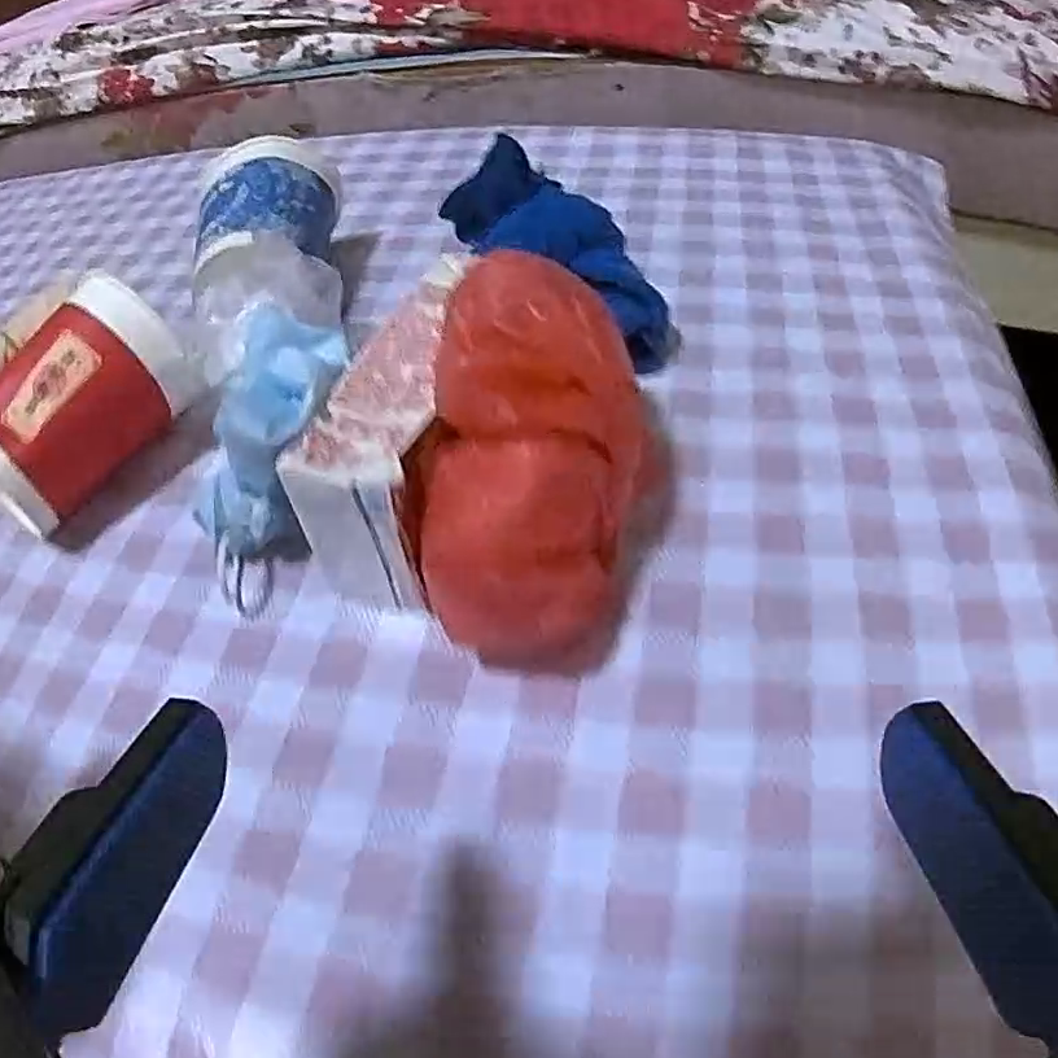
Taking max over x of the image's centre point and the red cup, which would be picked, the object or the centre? the centre
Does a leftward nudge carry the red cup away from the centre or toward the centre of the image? away from the centre
